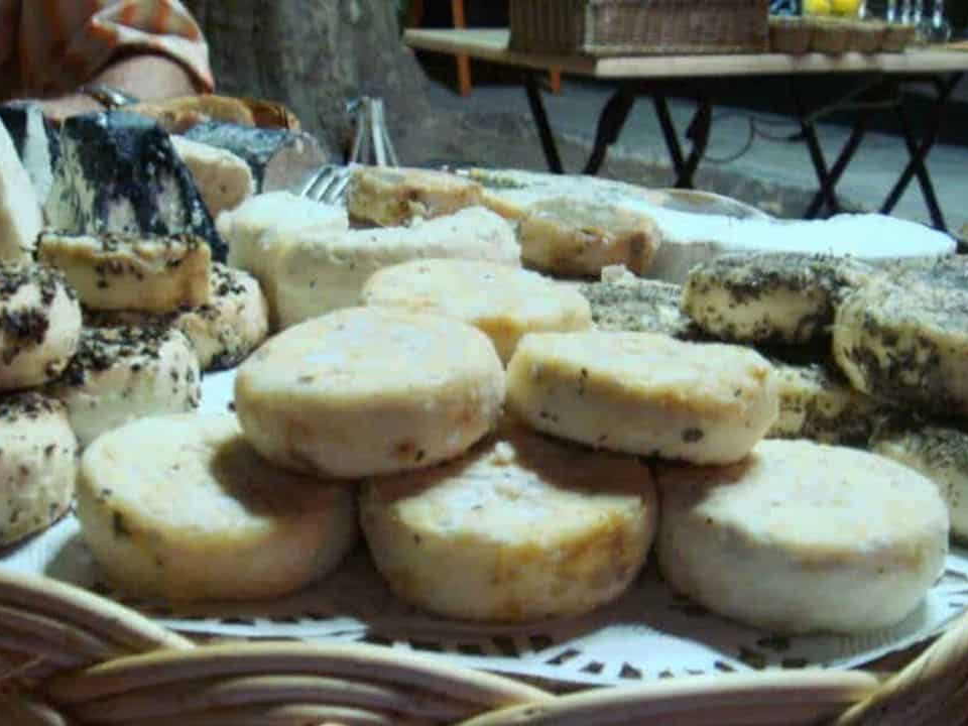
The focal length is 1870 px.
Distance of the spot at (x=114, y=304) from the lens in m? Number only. 0.572
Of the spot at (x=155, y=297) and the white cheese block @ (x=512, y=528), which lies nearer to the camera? white cheese block @ (x=512, y=528)
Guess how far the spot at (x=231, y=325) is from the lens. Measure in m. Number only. 0.597
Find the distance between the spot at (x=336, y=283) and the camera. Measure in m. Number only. 0.597
